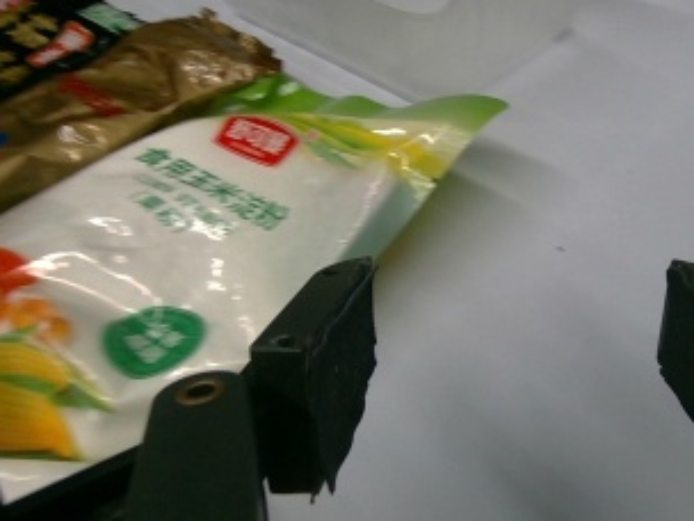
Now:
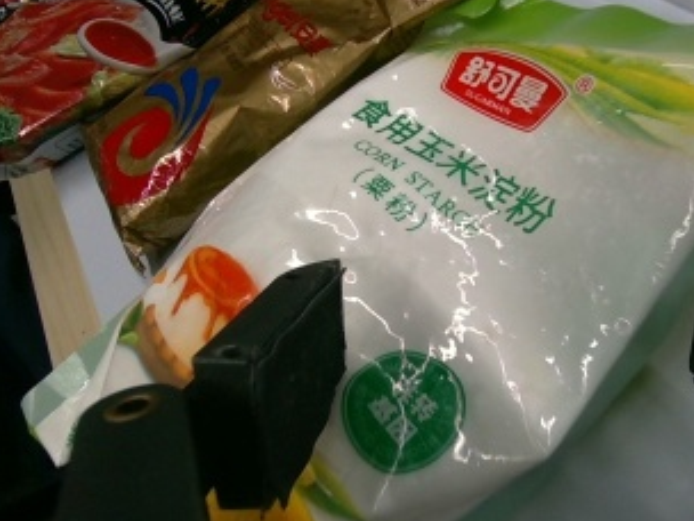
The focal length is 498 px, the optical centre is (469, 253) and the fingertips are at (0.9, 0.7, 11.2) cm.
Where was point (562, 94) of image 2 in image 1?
[297, 142]
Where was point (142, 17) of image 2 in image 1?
out of view
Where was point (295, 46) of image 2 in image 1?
[89, 112]
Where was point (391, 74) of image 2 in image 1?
[173, 132]
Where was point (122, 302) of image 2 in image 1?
out of view
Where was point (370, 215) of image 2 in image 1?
[143, 222]
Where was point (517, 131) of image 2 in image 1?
[266, 167]
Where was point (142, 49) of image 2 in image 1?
out of view
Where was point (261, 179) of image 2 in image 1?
[46, 201]
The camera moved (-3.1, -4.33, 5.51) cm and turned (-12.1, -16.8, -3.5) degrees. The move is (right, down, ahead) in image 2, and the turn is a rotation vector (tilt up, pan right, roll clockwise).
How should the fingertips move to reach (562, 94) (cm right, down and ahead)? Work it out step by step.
In image 1: (297, 142)
Lens distortion: small
Corrected for the turn = (297, 142) rotated by (12.1, 16.8, 3.5) degrees = (454, 27)
Shift in x = 454 - 562 = -108 px
Pixels from centre = 454 - 469 = -15 px
Depth = (focal length · move right - pixels from centre · move ahead) / shift = (498 · (-3.1) - (-15) · 5.51) / (-108) = (-1543.8 - (-82.65)) / (-108) = -1461.15 / (-108) = 13.5 cm
Right of the camera = (x - centre x) · depth / focal length = (562 - 469) · 13.5 / 498 = 2.5 cm
Down from the camera = (y - centre y) · depth / focal length = (94 - 253) · 13.5 / 498 = -4.3 cm
From the fingertips = (right, down, depth) - fingertips = (2.5, -4.3, 13.5) - (0.9, 0.7, 11.2) = (1.6, -5.0, 2.3) cm
Between the fingers? no
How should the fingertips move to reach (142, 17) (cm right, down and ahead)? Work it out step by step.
In image 1: out of view, so can't triangulate
Estimated depth ≈ 23.8 cm
Right of the camera ≈ -15.8 cm
Down from the camera ≈ -11.4 cm
From the fingertips = (right, down, depth) - fingertips = (-15.8, -11.4, 23.8) - (0.9, 0.7, 11.2) = (-16.7, -12.1, 12.6) cm
Between the fingers? no
